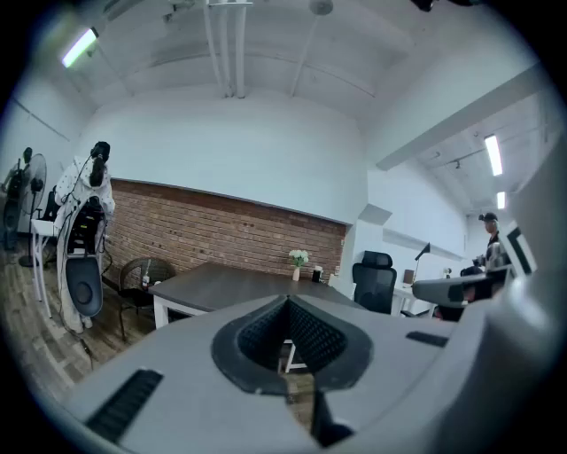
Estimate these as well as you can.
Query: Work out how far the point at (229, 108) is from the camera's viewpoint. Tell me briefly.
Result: Somewhere near 1.24 m.
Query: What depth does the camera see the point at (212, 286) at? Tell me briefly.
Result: Around 0.67 m.
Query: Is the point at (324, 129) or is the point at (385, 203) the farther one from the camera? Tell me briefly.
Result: The point at (324, 129) is more distant.
